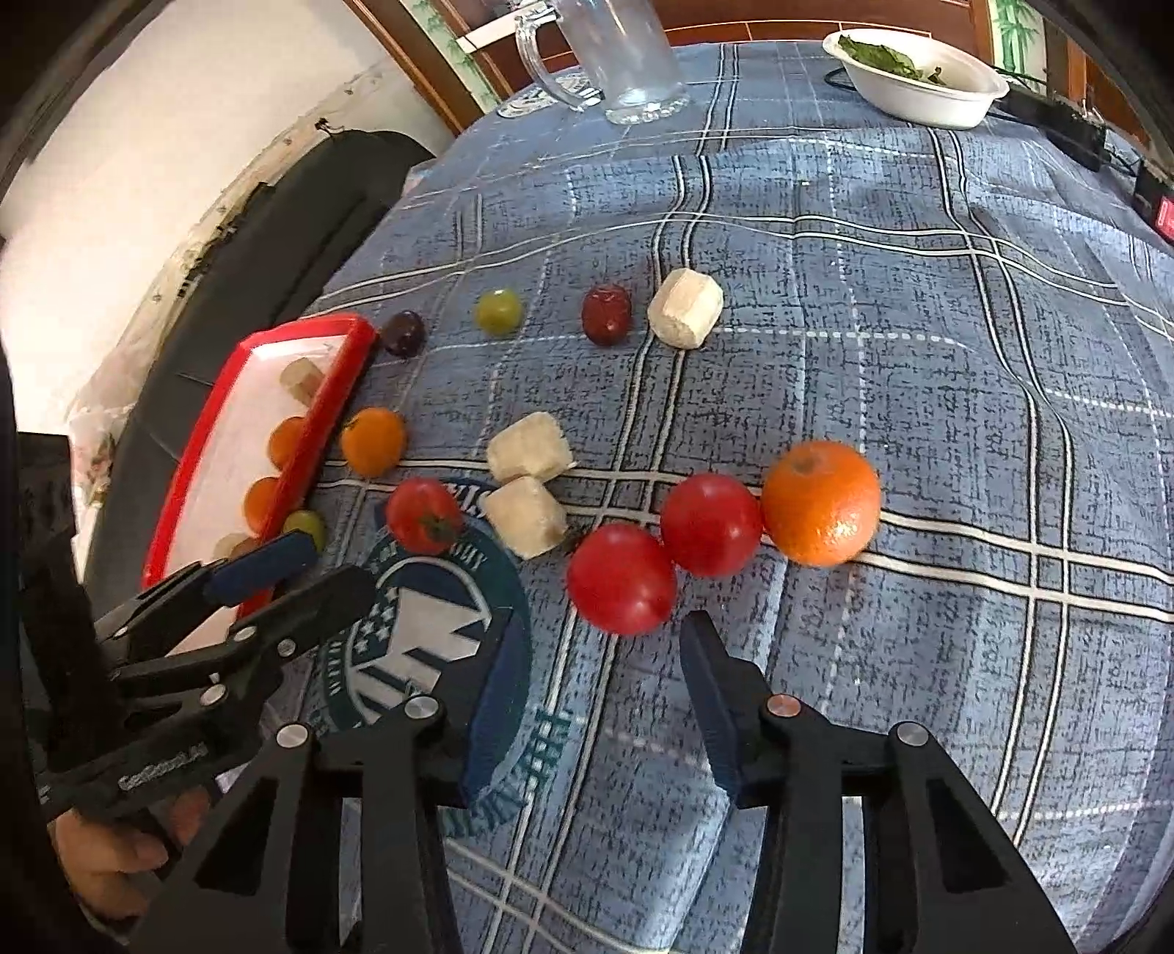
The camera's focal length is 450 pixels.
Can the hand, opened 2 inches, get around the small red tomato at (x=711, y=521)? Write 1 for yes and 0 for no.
1

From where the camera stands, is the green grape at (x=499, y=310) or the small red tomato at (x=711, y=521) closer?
small red tomato

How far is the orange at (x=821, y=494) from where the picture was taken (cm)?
10.5

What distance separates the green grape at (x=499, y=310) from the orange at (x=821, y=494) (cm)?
17.2

